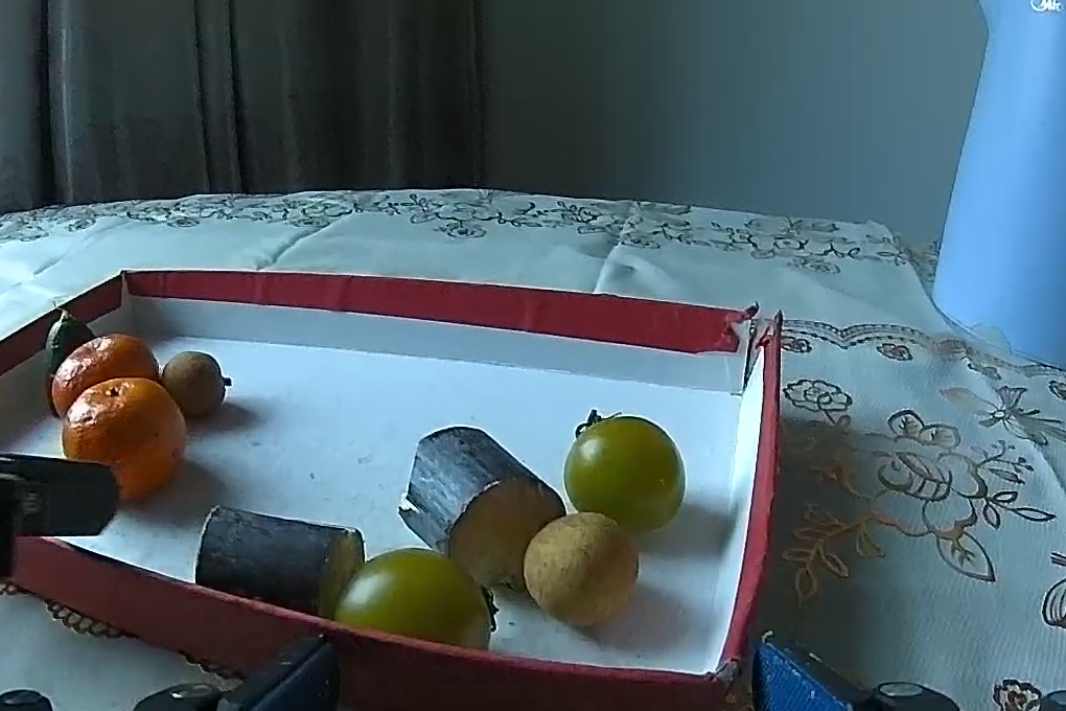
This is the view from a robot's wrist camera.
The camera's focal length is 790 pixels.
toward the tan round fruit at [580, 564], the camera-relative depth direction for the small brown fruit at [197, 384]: closer
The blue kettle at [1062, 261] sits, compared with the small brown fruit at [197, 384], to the right in the photo.
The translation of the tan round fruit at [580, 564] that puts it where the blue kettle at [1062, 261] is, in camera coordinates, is 27.2 centimetres right, 13.3 centimetres up and 15.8 centimetres forward.
